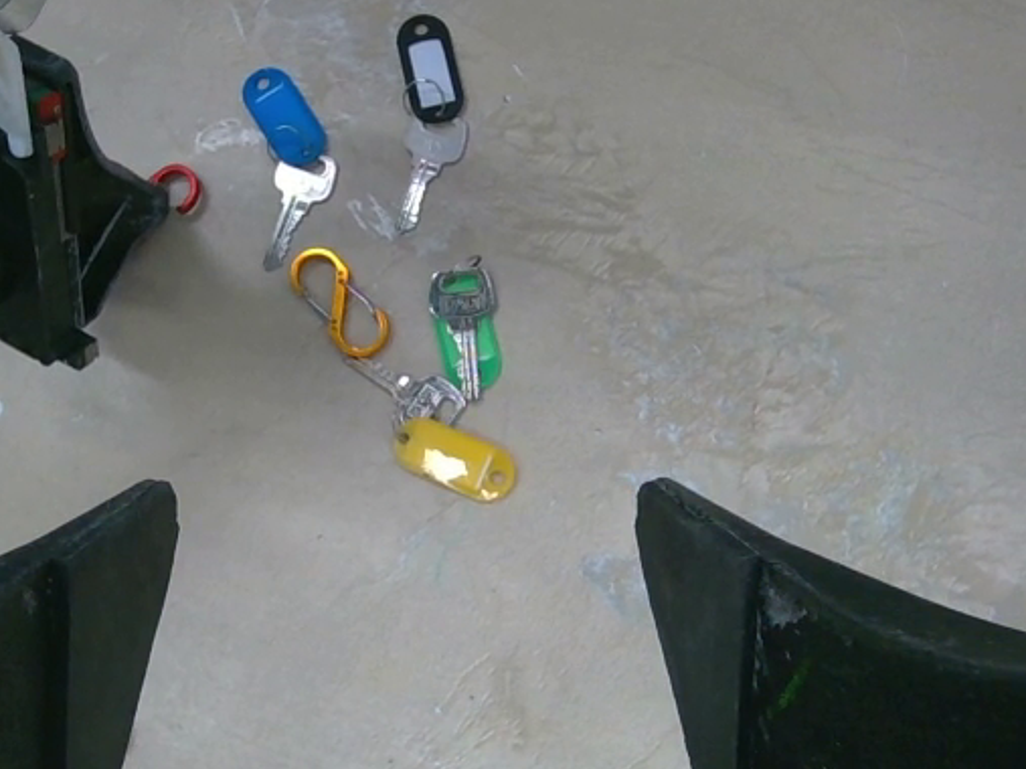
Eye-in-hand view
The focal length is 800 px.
> Suppose this picture is shown in a mirrored, selfie-style preview. Does the yellow key seen at [448, 456] appear on the right or left side of the blue key seen at [278, 106]?
Left
> Counting objects from the left edge of the photo, would the yellow key seen at [448, 456] be counted before the blue key seen at [278, 106]?
No
